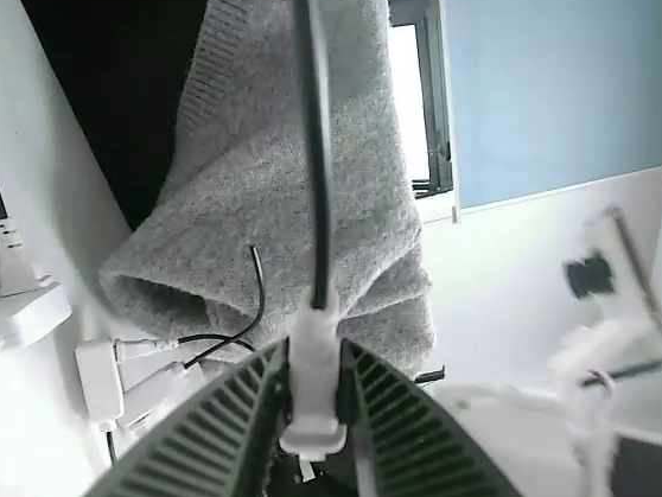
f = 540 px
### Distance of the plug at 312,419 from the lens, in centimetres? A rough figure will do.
12cm.

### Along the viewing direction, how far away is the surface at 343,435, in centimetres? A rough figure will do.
12cm.

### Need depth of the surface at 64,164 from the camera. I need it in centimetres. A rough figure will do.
33cm.

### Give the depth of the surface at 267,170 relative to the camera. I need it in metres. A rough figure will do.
0.32m.

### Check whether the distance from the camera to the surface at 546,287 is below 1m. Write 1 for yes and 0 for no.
0

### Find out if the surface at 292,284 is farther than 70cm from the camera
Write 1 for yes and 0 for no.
0

